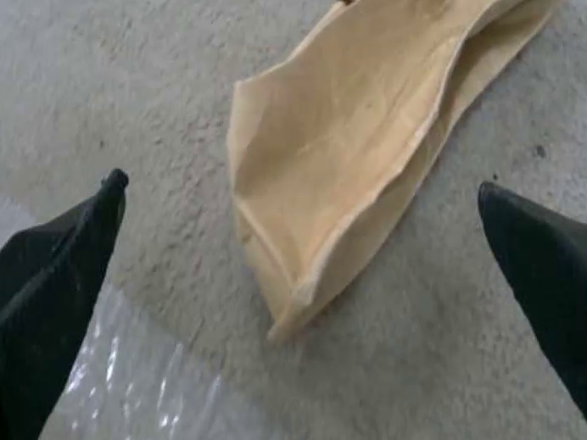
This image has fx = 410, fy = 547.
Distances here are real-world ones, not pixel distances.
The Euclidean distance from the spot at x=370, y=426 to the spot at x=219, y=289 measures 73 mm.
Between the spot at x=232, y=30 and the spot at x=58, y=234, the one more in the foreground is the spot at x=58, y=234.
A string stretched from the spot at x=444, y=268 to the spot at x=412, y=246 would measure 14 mm.
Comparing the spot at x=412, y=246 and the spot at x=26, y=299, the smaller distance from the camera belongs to the spot at x=26, y=299.
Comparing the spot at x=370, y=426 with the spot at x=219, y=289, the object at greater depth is the spot at x=219, y=289.
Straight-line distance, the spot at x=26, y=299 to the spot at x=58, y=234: 18 mm.
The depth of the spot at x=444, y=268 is 169 mm.
